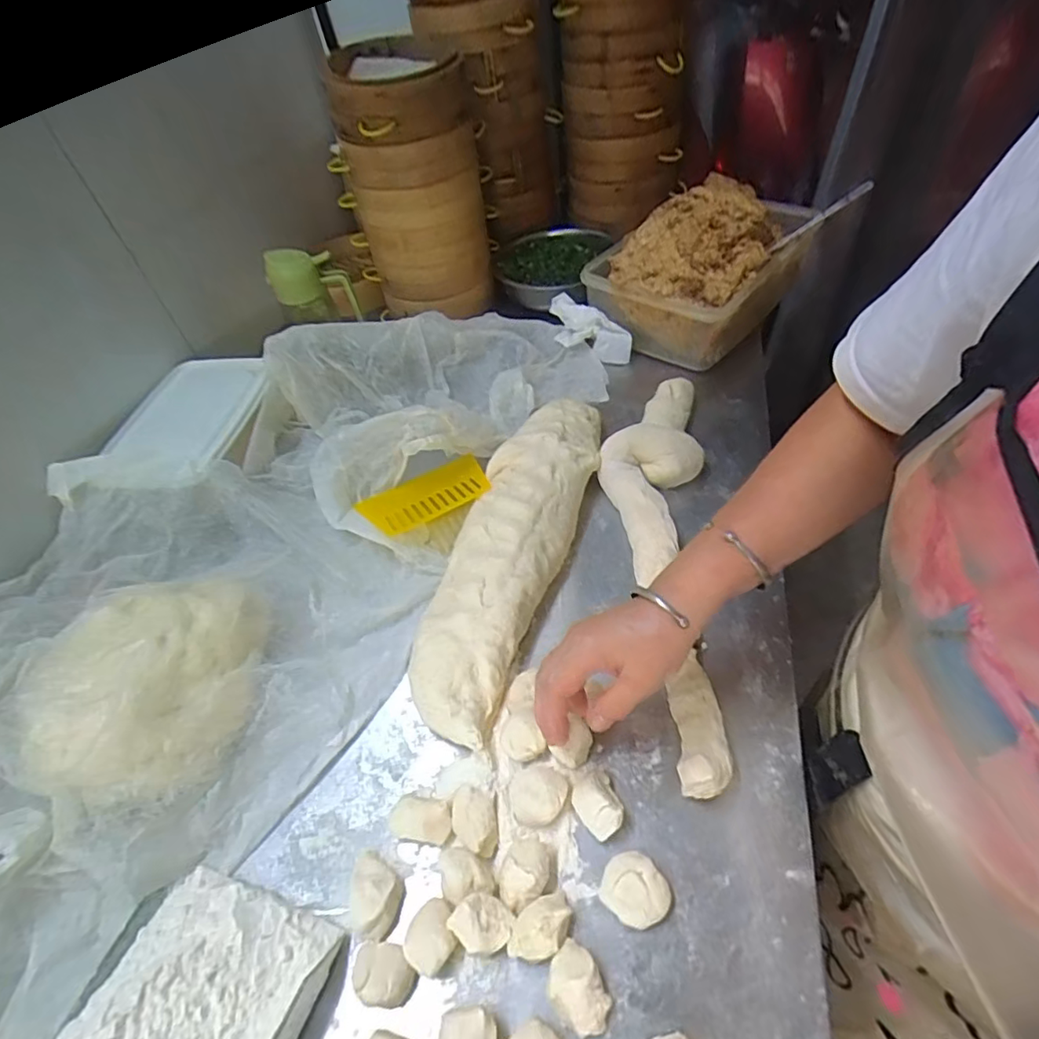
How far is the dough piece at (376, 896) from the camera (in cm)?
38.6
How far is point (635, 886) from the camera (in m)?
0.36
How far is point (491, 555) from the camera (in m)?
0.53
